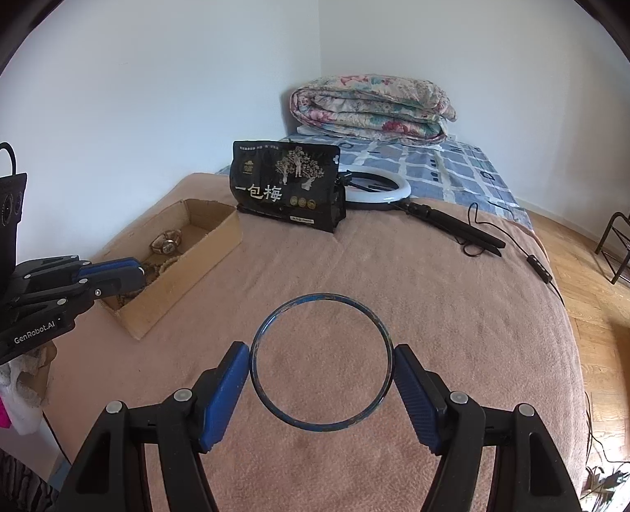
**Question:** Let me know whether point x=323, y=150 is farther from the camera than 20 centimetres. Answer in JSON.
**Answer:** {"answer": true}

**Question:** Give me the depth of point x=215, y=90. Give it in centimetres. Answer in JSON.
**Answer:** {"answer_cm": 68.7}

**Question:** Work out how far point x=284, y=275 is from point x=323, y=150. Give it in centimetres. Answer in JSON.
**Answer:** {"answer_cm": 21.4}

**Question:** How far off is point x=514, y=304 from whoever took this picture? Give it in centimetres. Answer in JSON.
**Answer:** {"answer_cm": 29.7}

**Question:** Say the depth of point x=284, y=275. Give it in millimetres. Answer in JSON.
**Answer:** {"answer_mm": 365}

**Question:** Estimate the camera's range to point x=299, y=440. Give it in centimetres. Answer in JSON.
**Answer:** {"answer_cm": 19.0}

